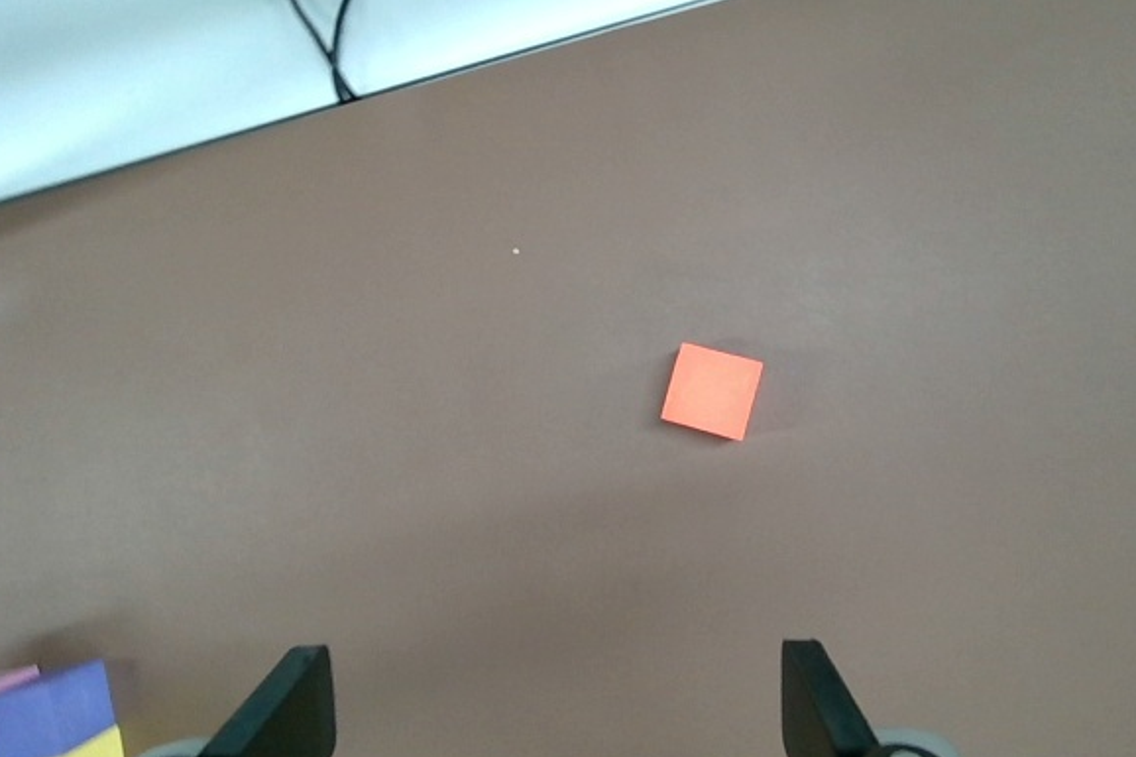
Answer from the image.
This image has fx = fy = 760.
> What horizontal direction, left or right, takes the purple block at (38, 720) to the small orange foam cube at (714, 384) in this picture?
right
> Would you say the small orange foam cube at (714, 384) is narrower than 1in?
no
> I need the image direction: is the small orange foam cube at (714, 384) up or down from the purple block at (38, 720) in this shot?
up
